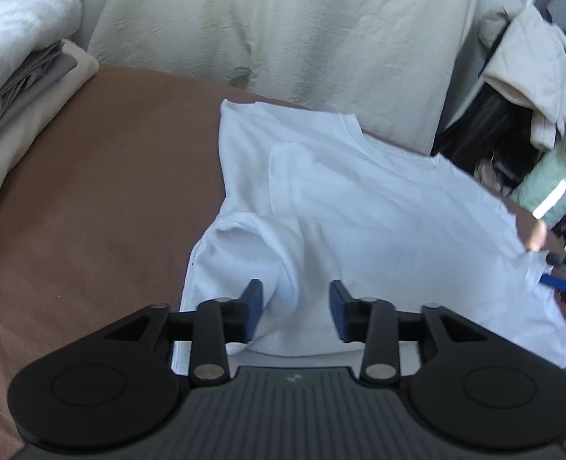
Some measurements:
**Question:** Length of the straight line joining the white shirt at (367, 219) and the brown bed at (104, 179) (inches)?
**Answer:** Approximately 9.6 in.

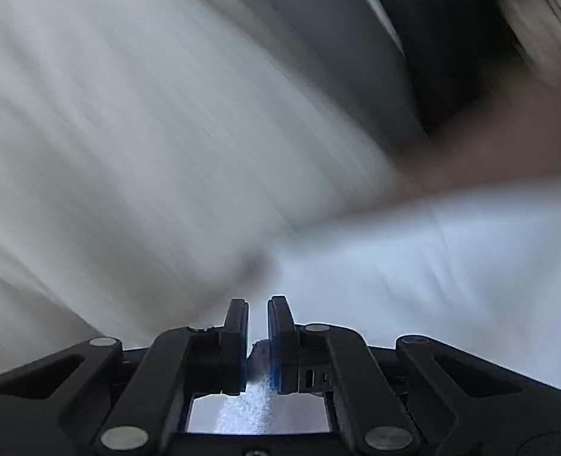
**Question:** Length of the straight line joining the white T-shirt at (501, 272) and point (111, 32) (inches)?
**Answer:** Approximately 18.4 in.

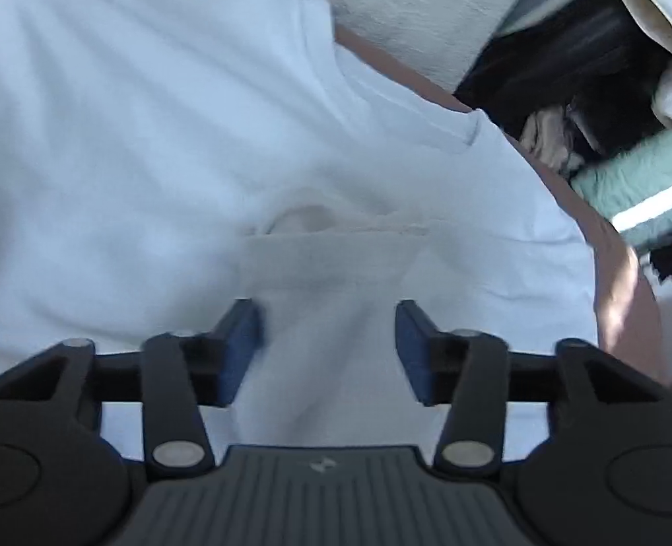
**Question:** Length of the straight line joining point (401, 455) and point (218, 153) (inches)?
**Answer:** Approximately 6.2 in.

